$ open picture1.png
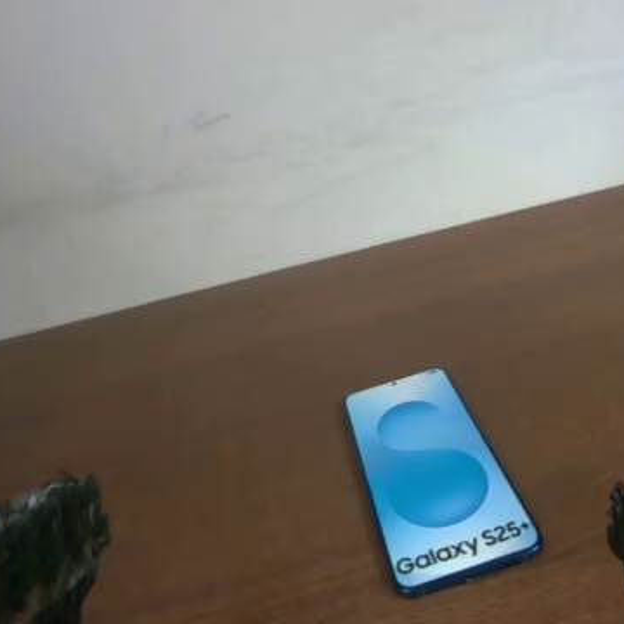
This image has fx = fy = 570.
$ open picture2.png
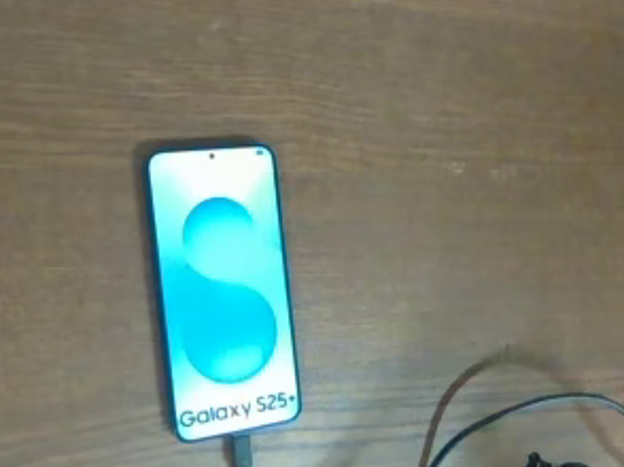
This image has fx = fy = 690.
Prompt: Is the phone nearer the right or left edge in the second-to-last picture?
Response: right

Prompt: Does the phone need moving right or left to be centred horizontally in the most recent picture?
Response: right

